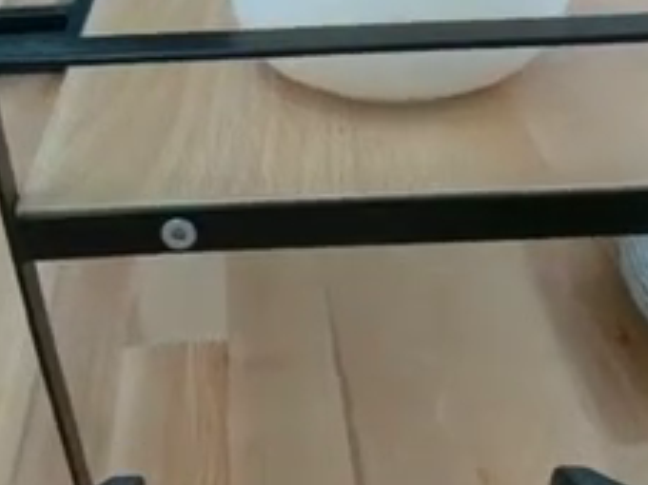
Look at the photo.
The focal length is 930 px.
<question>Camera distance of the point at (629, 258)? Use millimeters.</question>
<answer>Estimated at 421 millimeters.</answer>
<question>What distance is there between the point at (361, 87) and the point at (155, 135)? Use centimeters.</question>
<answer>approx 5.1 centimeters</answer>
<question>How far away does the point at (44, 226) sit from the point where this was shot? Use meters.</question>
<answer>It's roughly 0.195 meters from the lens.</answer>
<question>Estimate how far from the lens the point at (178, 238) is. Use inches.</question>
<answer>Roughly 7.9 inches from the viewpoint.</answer>
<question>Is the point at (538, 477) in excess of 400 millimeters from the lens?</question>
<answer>no</answer>
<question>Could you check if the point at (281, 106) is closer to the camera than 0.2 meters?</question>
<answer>no</answer>
